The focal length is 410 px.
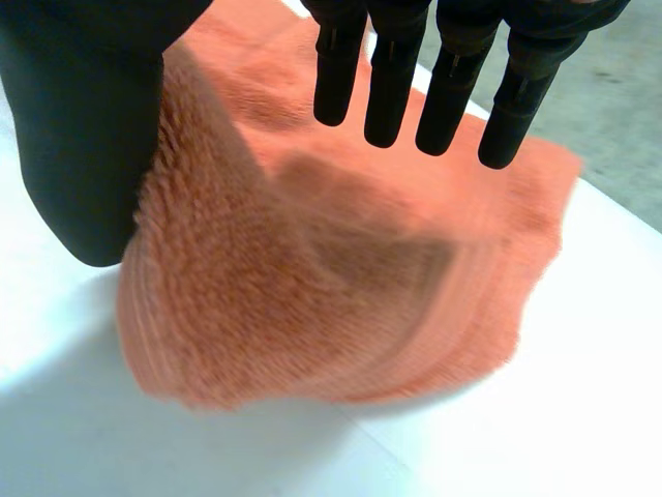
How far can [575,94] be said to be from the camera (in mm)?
509

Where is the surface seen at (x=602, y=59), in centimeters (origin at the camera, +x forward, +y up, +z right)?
(48.2, 22.2, 32.9)

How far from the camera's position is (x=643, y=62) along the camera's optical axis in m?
0.47

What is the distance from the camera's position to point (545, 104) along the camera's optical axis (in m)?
0.53

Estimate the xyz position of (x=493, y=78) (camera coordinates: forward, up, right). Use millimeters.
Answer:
(538, 222, 221)

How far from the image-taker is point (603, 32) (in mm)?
471

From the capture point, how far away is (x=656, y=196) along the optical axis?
1.699 feet

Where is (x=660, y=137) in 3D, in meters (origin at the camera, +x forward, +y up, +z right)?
(0.490, 0.131, 0.405)

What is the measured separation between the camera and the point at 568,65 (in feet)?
1.64

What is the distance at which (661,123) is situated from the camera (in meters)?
0.48

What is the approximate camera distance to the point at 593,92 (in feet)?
1.64

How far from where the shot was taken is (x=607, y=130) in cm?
51.1
